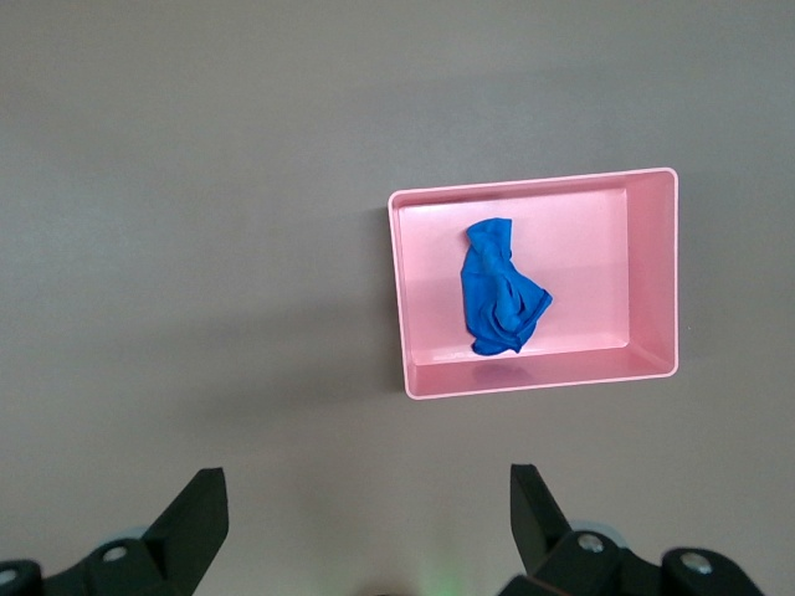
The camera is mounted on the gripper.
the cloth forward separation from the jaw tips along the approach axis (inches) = 16.5
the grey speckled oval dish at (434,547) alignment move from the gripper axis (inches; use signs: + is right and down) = not in frame
